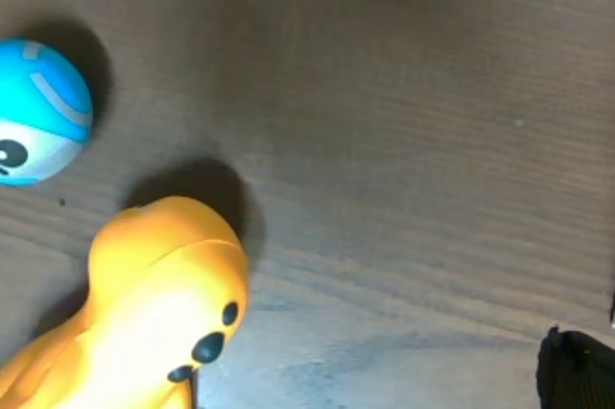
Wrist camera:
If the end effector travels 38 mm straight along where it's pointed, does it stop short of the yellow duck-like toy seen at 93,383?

yes

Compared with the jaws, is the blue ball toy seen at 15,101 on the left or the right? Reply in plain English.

The side of the gripper that the blue ball toy seen at 15,101 is on is the left.

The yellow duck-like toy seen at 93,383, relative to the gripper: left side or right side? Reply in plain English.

To line up with the yellow duck-like toy seen at 93,383, the gripper must shift left.

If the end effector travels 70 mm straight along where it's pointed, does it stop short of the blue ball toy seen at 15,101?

yes

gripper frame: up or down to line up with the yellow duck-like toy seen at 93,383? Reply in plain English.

To aim directly at the yellow duck-like toy seen at 93,383, the end effector must shift, in its own frame, down.

